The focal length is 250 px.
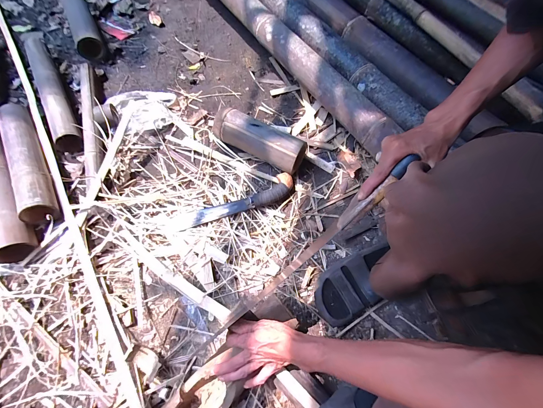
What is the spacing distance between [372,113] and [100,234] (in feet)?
2.360

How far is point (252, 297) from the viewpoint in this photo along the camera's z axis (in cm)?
55.5

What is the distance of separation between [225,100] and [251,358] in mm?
726

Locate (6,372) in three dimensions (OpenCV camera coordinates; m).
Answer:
(-0.535, 0.340, 0.495)

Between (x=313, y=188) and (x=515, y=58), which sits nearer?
(x=515, y=58)

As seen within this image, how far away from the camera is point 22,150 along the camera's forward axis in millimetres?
633

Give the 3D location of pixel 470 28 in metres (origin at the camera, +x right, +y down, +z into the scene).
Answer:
(0.618, -0.545, 0.774)

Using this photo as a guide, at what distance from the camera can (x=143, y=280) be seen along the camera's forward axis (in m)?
0.570

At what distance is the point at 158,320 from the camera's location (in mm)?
535

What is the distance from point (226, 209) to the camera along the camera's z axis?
613 millimetres

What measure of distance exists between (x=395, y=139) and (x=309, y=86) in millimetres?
422

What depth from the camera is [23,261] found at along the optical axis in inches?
22.36

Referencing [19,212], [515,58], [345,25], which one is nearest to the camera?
[515,58]

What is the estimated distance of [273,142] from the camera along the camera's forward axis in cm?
63.4

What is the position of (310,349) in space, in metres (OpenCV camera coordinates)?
(0.055, 0.205, 0.349)

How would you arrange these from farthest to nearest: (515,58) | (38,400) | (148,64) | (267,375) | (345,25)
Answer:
(148,64) → (345,25) → (38,400) → (267,375) → (515,58)

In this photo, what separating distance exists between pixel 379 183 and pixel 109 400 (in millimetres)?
630

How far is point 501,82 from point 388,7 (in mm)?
595

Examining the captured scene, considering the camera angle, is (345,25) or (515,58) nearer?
(515,58)

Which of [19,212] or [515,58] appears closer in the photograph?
[515,58]

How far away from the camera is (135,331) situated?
525mm

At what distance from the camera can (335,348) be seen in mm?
328

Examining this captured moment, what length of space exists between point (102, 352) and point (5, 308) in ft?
0.787
